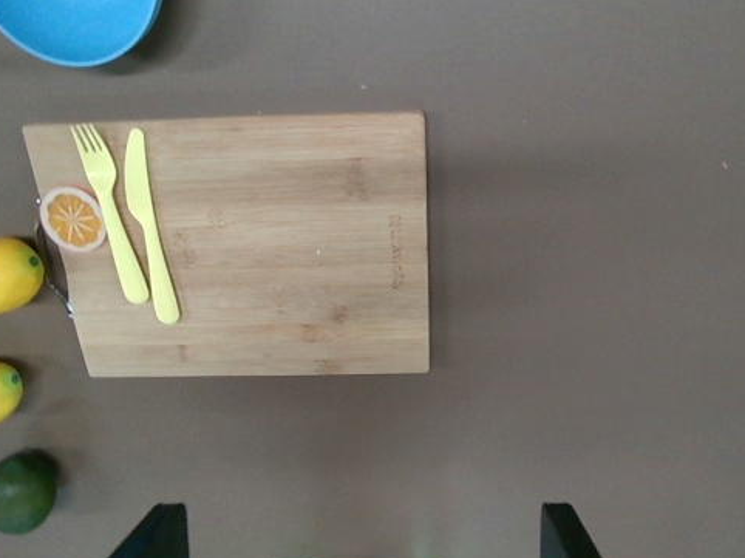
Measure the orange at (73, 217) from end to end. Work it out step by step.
Physical size ≈ 5.6 cm
Edges: (73, 187), (73, 251)
Size in pixels = 251 − 187 = 64 px
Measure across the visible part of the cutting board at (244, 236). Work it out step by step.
Physical size ≈ 23.5 cm
Edges: (242, 117), (247, 374)
Size in pixels = √((247 − 242)² + (374 − 117)²) = 257 px
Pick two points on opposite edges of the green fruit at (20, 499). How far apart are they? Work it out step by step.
Physical size ≈ 8.0 cm
Edges: (20, 452), (20, 534)
Size in pixels = 534 − 452 = 82 px
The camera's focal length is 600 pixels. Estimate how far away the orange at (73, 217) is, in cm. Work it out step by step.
Distance from the camera = focal length × physical size ÷ size in pixels = 600 × 5.6 ÷ 64 = 52.5 cm
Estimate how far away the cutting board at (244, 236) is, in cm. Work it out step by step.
Distance from the camera = focal length × physical size ÷ size in pixels = 600 × 23.5 ÷ 257 = 54.9 cm
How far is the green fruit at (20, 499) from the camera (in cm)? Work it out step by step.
Distance from the camera = focal length × physical size ÷ size in pixels = 600 × 8.0 ÷ 82 = 58.5 cm
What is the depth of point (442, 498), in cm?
63.4
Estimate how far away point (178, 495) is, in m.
0.641
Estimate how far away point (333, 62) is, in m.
0.474
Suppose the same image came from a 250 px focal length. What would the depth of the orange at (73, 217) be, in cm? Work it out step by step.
Distance from the camera = focal length × physical size ÷ size in pixels = 250 × 5.6 ÷ 64 = 21.9 cm
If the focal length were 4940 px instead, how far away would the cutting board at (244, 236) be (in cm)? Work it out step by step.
Distance from the camera = focal length × physical size ÷ size in pixels = 4940 × 23.5 ÷ 257 = 451.7 cm
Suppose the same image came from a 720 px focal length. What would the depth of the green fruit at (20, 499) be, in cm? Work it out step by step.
Distance from the camera = focal length × physical size ÷ size in pixels = 720 × 8.0 ÷ 82 = 70.2 cm
